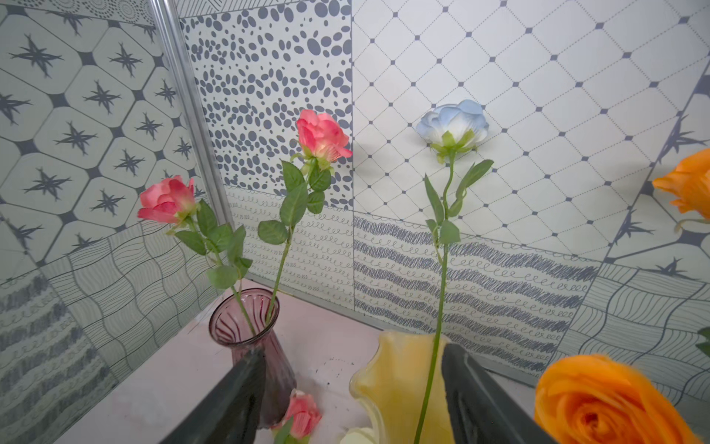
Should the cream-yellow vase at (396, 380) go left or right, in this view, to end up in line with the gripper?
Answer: left
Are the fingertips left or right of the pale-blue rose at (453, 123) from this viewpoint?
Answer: left
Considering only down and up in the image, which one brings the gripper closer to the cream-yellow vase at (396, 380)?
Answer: down
